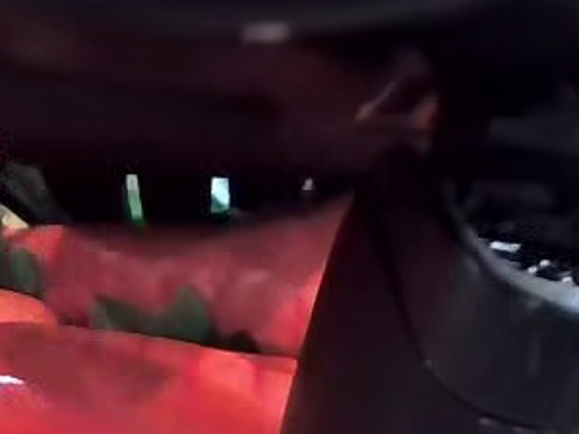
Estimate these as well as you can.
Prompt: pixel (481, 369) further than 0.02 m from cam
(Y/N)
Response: Y

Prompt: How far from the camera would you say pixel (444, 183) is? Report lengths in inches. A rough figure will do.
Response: About 2 in.

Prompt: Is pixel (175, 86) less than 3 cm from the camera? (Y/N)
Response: N

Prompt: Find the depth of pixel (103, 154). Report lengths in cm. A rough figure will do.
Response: Looks like 6 cm.

